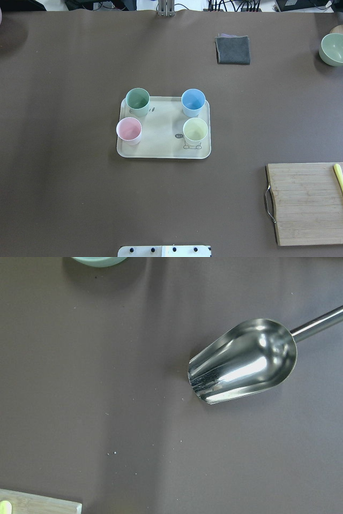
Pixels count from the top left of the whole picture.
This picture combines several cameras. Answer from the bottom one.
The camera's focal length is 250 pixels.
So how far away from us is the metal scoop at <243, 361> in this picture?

approximately 34.0cm

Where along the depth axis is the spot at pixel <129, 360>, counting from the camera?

approximately 38.0cm

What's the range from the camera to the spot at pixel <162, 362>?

approximately 37.7cm

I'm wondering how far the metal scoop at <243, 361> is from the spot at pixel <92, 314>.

approximately 24.1cm

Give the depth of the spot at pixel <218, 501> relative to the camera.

approximately 36.2cm

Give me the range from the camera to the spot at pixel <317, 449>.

approximately 35.4cm

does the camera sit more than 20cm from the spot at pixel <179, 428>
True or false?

true

